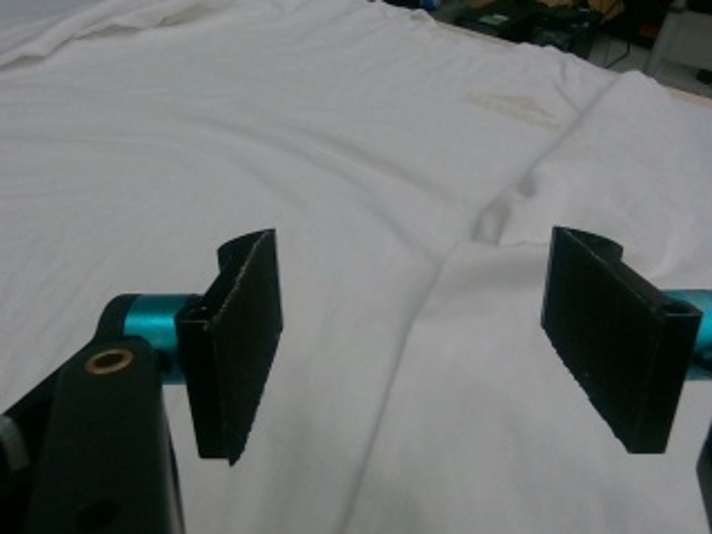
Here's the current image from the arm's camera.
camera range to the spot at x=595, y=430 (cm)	17.4
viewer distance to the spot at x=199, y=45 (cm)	44.9
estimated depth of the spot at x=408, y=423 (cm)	17.3
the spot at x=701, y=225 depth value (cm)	27.0
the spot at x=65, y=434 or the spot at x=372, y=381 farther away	spot at x=372, y=381
